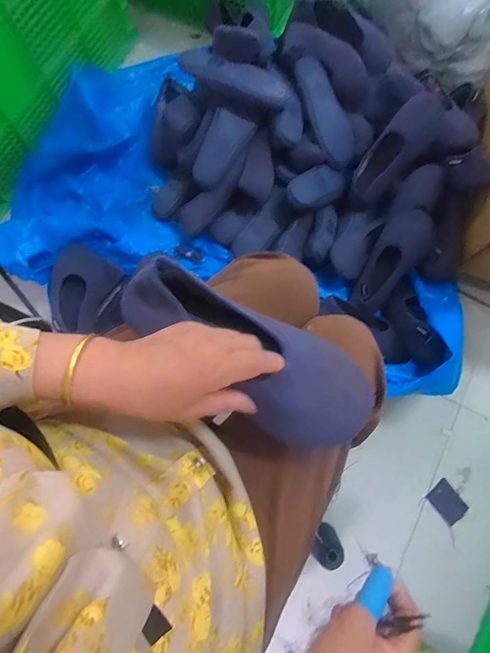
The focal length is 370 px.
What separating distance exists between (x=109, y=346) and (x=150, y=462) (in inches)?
4.05

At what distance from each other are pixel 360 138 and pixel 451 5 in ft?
1.50

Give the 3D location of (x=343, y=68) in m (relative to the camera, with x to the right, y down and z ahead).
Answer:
(0.225, -0.586, 0.851)

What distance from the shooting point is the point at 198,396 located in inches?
11.23

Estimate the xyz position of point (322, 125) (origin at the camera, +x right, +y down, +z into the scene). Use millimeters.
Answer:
(183, -472, 880)

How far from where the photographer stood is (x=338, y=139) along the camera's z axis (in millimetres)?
895

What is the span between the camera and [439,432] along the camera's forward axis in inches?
34.26

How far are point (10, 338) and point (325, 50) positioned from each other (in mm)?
929

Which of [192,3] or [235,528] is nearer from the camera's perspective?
[235,528]

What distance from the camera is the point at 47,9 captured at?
2.773 ft

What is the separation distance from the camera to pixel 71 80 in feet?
3.12

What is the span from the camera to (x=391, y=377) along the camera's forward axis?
2.439 feet

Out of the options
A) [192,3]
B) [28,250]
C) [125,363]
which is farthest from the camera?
[192,3]

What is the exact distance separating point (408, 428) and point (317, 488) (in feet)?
1.92

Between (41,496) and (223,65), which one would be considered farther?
(223,65)

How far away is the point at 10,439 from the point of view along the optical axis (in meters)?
0.21

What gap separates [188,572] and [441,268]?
79.3cm

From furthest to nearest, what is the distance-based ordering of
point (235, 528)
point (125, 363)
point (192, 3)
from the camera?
point (192, 3) > point (235, 528) > point (125, 363)

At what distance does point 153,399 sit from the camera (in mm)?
274

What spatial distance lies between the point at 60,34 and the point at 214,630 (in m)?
1.19

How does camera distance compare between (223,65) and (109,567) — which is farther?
(223,65)

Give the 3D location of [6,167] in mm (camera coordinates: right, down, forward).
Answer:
(-592, -395, 927)

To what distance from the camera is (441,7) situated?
3.215 feet
